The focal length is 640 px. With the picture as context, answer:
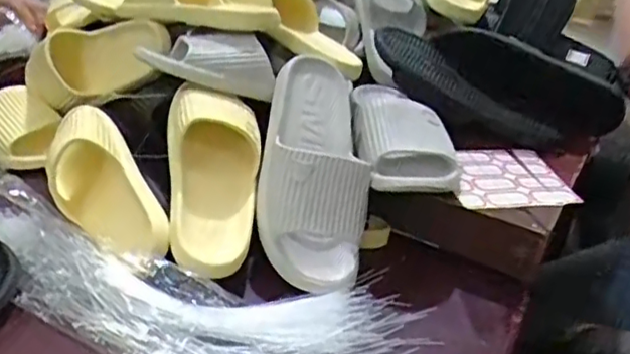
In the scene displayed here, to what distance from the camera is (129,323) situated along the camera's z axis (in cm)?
58.2

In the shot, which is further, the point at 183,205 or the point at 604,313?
the point at 604,313

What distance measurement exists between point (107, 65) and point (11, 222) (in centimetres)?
29.3

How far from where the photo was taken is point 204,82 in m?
0.716

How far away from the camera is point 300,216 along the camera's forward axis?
655 mm

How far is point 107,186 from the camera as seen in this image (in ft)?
2.287

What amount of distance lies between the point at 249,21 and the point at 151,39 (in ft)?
0.430

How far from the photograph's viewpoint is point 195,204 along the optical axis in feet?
2.166

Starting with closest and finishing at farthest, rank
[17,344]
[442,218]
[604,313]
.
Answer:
[17,344] → [442,218] → [604,313]

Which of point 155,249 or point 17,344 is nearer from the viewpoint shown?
point 17,344

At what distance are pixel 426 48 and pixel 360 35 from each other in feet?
0.502

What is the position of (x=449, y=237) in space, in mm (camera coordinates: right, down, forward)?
(152, 69, 718)

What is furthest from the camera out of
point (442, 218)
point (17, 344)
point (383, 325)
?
point (442, 218)

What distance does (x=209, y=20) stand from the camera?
0.809 meters

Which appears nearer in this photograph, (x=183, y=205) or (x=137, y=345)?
(x=137, y=345)

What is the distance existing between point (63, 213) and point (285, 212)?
0.852ft

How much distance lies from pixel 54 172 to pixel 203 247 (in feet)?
0.684

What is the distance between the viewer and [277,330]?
595 mm

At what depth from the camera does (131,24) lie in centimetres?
83.0

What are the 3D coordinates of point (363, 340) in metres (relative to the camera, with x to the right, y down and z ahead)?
(0.046, 0.156, 0.604)

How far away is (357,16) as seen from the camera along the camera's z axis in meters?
0.985

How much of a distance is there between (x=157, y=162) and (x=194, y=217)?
0.096 meters

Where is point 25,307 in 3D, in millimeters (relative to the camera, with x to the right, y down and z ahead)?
(-277, 125, 609)
